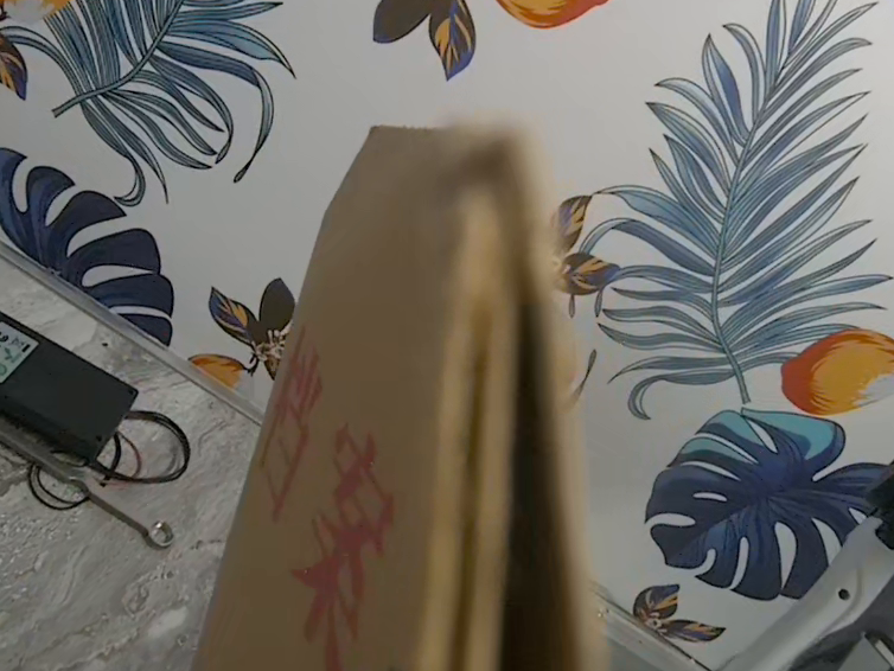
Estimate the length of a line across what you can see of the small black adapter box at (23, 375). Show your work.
Physical size ≈ 6.4 cm
Endpoints: (1, 415), (45, 338)
Size in pixels = √((45 - 1)² + (415 - 338)²) = 89 px
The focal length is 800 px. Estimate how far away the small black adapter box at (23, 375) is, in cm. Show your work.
Distance from the camera = focal length · physical size / size in pixels = 800 · 6.4 / 89 = 57.5 cm
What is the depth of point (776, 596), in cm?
77.3
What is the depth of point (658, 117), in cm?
60.1
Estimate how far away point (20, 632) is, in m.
0.47
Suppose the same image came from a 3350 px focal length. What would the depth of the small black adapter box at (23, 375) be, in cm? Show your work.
Distance from the camera = focal length · physical size / size in pixels = 3350 · 6.4 / 89 = 240.9 cm
